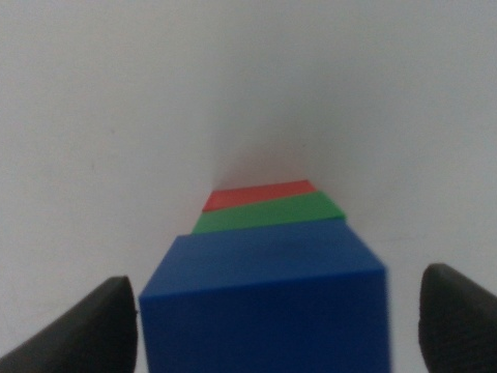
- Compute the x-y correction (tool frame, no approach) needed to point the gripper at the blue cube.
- 0.005 meters to the left / 0.003 meters up
